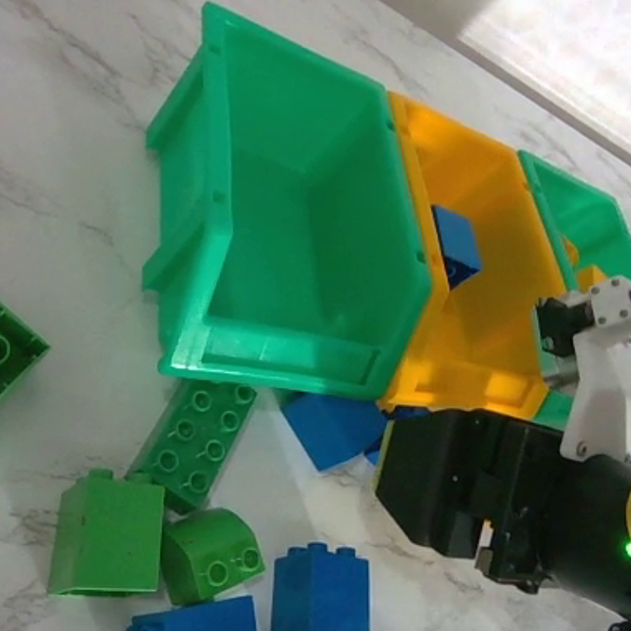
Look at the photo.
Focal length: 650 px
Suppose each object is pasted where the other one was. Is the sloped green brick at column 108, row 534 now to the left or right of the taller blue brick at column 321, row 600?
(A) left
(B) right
B
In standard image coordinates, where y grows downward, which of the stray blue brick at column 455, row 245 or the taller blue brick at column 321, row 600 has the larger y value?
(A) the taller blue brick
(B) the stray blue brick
A
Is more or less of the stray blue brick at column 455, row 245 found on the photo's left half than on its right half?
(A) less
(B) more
A
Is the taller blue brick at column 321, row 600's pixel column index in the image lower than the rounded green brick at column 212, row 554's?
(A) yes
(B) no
B
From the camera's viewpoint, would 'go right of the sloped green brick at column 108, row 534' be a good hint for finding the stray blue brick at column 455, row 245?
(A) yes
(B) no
A
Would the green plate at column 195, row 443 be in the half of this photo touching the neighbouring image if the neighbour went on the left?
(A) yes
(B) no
A
